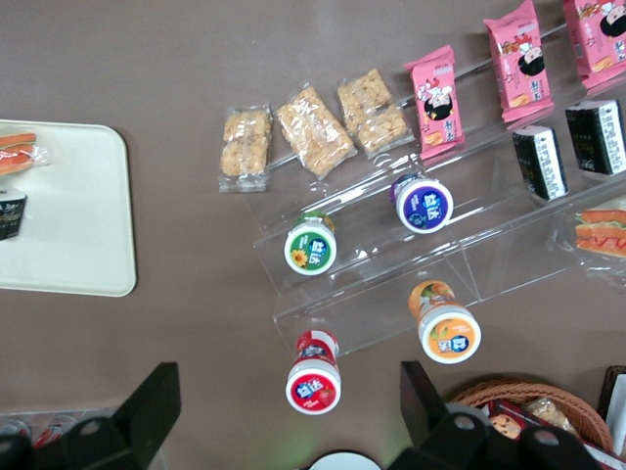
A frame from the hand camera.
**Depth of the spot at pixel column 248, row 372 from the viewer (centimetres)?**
About 64.1cm.

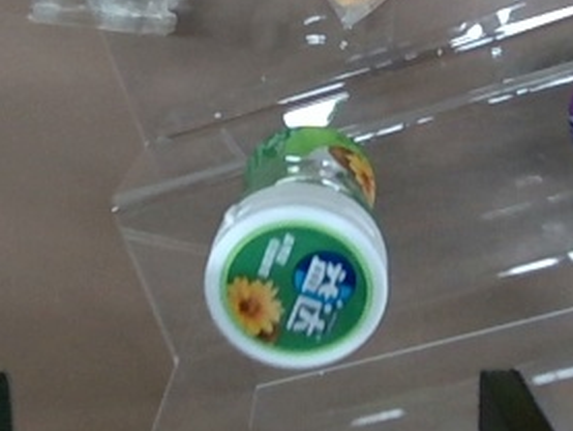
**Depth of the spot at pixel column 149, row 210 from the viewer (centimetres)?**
About 42.4cm.

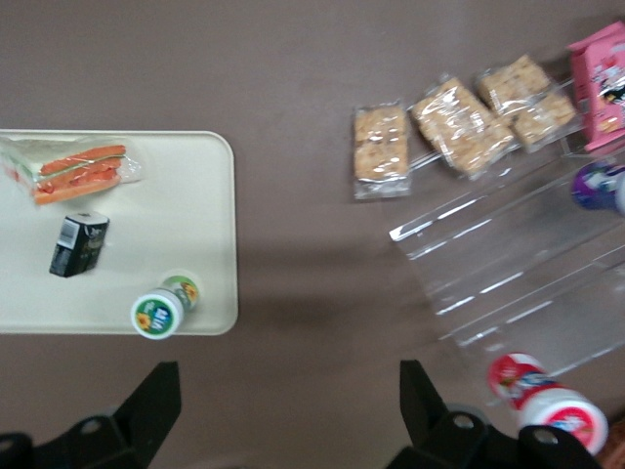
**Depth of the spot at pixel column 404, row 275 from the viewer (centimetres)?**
About 50.3cm.

